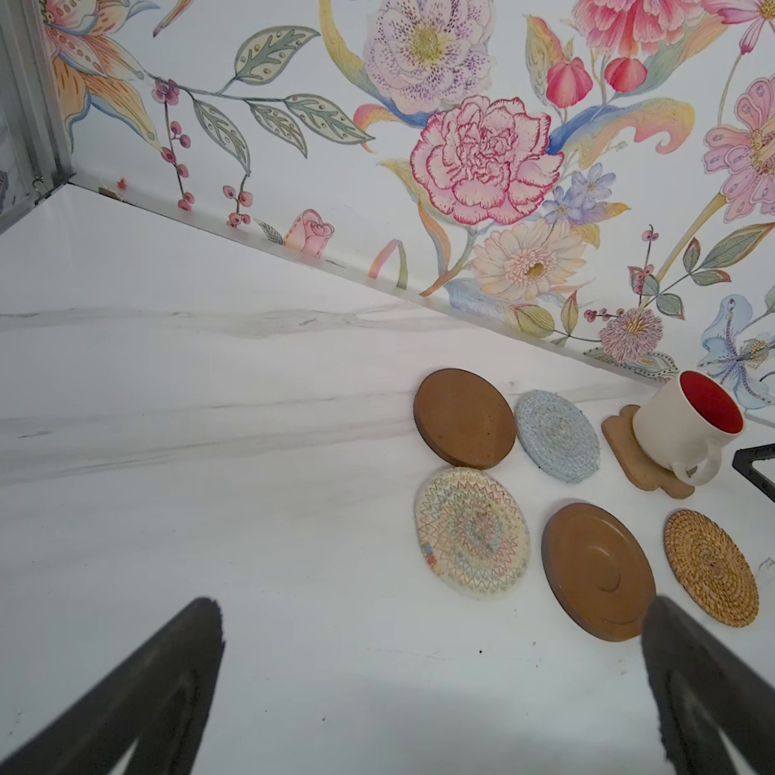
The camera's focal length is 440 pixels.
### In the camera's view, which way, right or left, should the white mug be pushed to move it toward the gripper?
Left

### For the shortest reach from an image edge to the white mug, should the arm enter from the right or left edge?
Right

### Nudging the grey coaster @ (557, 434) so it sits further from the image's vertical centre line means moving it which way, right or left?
Right

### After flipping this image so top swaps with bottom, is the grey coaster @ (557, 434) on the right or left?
Right

